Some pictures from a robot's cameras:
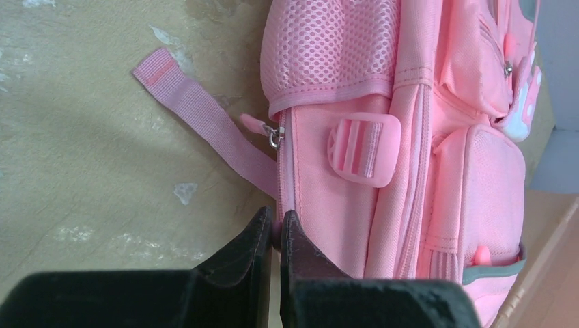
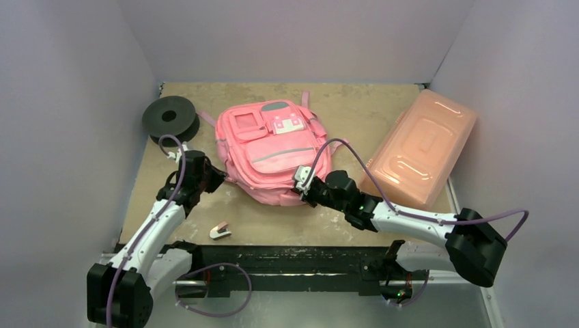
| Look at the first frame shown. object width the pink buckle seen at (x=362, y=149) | 4 cm |
